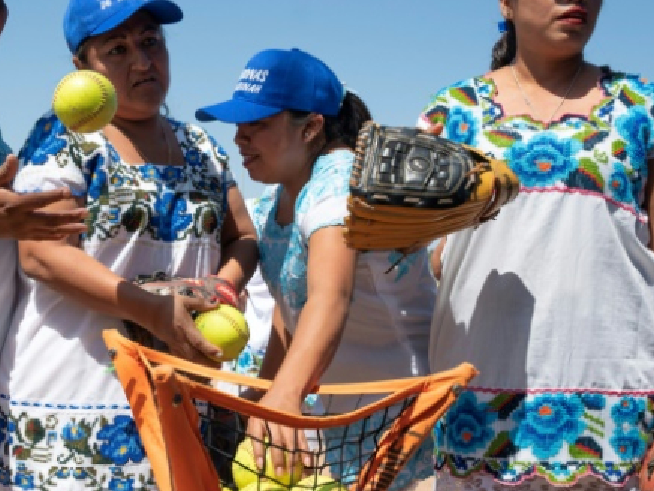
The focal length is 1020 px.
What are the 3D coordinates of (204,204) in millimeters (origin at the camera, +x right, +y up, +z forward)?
(-380, 127, 3147)

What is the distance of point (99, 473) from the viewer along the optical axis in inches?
112

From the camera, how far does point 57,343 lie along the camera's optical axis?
2.91m

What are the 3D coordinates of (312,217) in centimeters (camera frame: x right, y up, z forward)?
(-4, 8, 293)

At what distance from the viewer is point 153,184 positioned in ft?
9.96

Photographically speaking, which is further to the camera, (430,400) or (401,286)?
(401,286)

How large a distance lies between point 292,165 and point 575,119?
870 mm

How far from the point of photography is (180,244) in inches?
121

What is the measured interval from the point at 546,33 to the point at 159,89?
45.6 inches

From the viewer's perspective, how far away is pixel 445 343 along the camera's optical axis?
3012 mm

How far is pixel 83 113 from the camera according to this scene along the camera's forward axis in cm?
274

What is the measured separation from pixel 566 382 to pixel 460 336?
0.32m

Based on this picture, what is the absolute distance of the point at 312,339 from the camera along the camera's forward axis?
2730 mm

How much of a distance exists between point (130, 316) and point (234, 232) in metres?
0.62

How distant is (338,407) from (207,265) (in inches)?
24.7

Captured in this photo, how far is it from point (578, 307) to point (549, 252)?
6.7 inches

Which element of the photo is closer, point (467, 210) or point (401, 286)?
point (467, 210)

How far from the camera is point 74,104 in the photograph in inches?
107

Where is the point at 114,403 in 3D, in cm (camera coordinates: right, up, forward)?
(-61, -45, 290)

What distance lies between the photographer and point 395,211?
8.57 feet
